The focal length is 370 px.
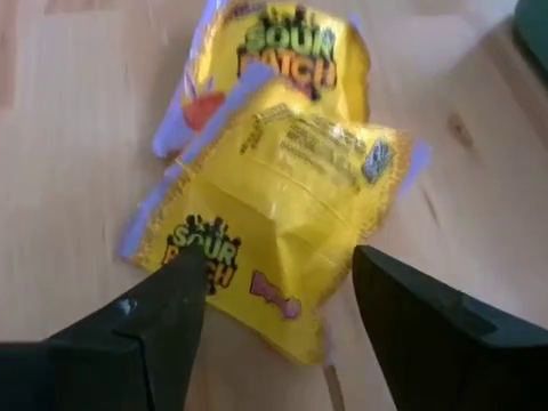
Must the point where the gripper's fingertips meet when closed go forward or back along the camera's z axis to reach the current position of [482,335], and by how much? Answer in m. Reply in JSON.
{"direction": "back", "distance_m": 0.048}

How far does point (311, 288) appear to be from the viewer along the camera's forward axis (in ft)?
0.34

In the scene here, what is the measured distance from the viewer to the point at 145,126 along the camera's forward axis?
0.444 ft

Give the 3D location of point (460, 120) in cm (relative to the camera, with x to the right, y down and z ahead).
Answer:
(7.9, -3.6, 16.2)

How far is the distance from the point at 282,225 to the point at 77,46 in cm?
11.8

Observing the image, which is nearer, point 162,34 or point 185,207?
point 185,207

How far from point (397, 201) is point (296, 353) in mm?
67

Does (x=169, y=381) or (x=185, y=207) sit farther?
(x=185, y=207)

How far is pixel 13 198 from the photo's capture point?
115 millimetres

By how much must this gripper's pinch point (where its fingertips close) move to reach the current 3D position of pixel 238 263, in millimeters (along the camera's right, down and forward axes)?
(-15, -2, -5)

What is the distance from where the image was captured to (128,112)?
13.7 cm

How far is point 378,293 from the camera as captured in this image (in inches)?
3.61

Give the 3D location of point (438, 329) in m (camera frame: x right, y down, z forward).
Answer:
(0.030, 0.023, 0.069)

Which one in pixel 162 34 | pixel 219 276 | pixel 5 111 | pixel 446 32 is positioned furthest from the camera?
pixel 446 32

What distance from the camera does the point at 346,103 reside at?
14.0cm

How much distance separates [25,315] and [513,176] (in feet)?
0.59

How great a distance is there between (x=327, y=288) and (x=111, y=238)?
0.07m

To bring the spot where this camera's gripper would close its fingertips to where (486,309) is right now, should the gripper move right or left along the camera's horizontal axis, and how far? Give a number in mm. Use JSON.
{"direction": "right", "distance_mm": 35}

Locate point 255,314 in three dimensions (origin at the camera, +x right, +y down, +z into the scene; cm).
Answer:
(-0.5, 3.1, 10.5)

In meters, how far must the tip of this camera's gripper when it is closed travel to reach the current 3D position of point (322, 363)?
0.03

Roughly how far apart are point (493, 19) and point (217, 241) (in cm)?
19.1

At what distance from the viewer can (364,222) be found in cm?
11.0

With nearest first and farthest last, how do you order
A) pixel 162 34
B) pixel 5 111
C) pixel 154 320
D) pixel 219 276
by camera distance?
pixel 154 320, pixel 219 276, pixel 5 111, pixel 162 34

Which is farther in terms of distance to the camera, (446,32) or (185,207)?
(446,32)

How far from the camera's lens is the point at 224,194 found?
0.352 feet

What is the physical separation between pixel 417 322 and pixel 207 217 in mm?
61

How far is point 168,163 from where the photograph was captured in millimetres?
130
